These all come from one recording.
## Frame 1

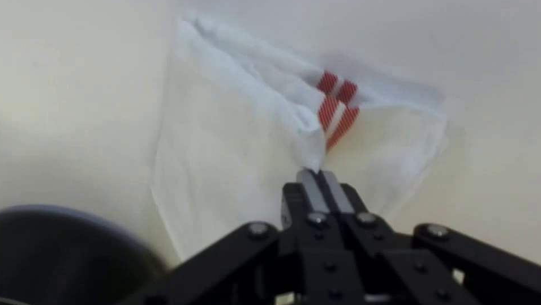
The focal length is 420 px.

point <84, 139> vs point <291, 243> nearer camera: point <291, 243>
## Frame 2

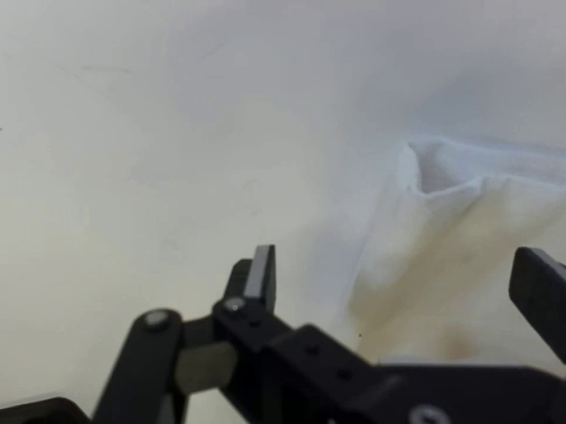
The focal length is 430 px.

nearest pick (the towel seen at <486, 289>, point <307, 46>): point <307, 46>
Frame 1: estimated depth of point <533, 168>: 32.2 cm
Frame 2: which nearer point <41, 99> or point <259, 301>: point <259, 301>
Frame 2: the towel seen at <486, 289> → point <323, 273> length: 8.2 cm
